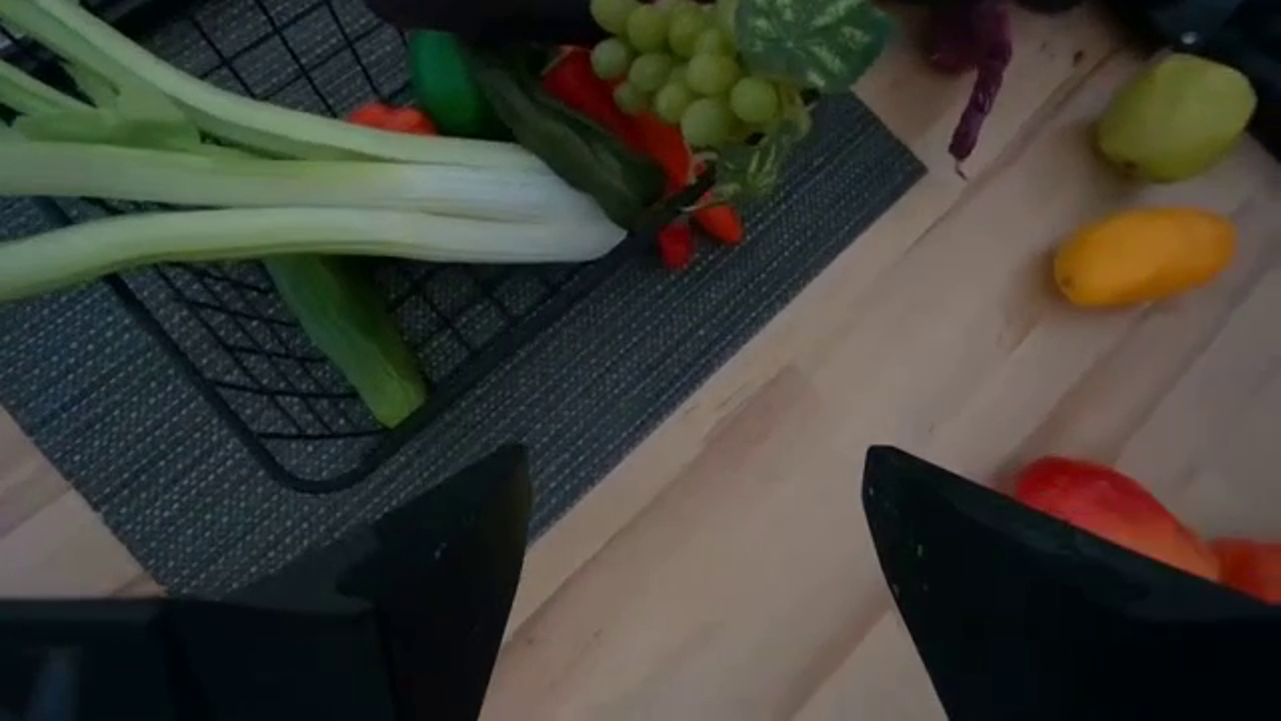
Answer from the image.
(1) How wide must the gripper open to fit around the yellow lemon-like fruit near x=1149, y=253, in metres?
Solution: I'd say 0.054 m.
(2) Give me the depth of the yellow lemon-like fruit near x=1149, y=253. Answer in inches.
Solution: It's roughly 15.2 in from the lens.
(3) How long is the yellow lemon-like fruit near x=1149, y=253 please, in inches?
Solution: Roughly 4.2 in at its longest.
